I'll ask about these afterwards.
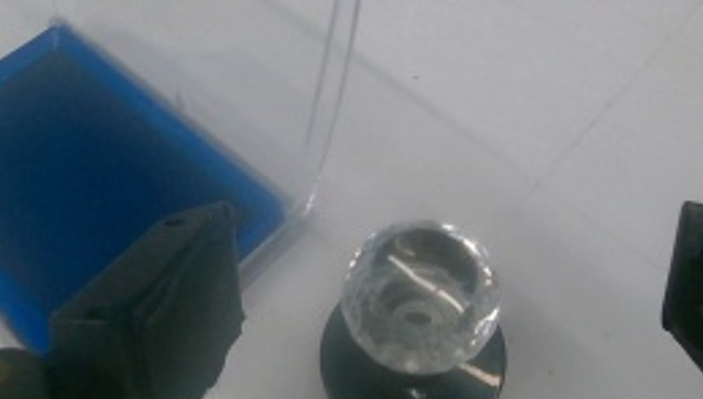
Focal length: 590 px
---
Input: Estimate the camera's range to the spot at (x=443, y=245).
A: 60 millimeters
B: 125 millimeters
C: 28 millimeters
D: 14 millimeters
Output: B: 125 millimeters
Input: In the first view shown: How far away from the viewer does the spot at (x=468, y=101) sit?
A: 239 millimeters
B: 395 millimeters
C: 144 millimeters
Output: A: 239 millimeters
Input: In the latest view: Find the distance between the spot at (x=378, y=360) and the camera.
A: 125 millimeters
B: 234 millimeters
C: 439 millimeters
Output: A: 125 millimeters
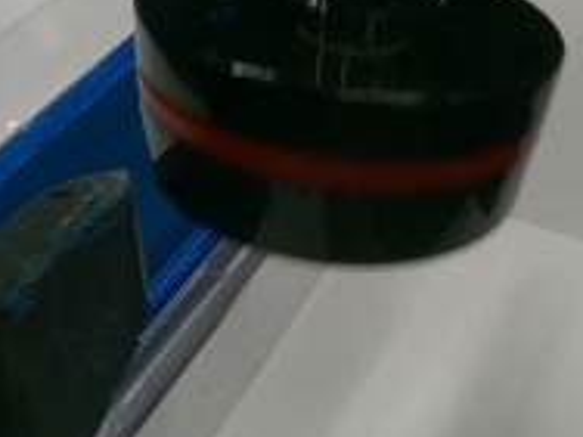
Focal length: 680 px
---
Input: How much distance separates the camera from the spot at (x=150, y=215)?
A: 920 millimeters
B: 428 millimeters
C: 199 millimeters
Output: C: 199 millimeters
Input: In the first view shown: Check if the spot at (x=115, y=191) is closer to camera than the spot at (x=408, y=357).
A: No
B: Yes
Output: A: No
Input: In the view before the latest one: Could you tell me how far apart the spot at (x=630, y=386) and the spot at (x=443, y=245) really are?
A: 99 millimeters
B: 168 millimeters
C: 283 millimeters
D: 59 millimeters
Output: A: 99 millimeters
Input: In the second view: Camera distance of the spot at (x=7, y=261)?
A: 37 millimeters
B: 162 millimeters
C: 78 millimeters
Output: C: 78 millimeters
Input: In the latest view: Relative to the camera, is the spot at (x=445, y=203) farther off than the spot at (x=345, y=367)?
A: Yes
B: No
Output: B: No
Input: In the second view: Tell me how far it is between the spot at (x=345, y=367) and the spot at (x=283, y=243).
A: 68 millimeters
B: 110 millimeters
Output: B: 110 millimeters
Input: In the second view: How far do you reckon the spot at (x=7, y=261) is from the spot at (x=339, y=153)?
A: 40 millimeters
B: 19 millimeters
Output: A: 40 millimeters
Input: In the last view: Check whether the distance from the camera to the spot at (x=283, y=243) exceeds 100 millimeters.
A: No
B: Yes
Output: A: No
